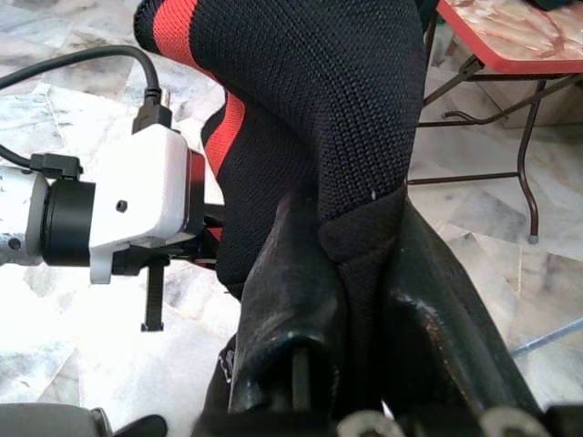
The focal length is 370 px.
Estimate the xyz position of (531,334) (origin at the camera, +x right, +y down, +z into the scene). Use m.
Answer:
(0.627, 0.317, 0.967)

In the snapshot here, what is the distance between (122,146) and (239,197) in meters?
0.073

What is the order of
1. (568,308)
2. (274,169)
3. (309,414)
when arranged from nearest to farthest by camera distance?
(309,414)
(274,169)
(568,308)

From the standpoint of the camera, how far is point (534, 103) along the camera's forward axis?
3.447 feet

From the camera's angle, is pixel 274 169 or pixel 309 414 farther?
pixel 274 169

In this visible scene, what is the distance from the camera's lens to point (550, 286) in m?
1.059

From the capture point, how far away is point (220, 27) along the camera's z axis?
73mm

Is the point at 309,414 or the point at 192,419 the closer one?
the point at 309,414

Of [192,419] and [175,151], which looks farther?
[192,419]

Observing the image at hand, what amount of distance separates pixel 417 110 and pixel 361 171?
16mm

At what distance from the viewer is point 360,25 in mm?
62

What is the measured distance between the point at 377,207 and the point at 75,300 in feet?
3.445

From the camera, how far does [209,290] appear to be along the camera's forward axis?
0.974 m

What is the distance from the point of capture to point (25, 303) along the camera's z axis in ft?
2.954

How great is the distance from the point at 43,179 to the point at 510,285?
1.153 m

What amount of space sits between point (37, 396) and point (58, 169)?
85.4 cm

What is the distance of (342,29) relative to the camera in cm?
6.1

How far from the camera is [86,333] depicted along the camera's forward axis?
2.886 ft

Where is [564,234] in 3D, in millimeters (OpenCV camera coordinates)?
(874, 64, 1184)

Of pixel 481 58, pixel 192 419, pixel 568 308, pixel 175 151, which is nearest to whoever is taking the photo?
pixel 175 151

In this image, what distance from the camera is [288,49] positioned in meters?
0.065

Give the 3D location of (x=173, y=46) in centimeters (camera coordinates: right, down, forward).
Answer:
(-2.9, -4.0, 8.8)

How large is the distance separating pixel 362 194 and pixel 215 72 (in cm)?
5.1
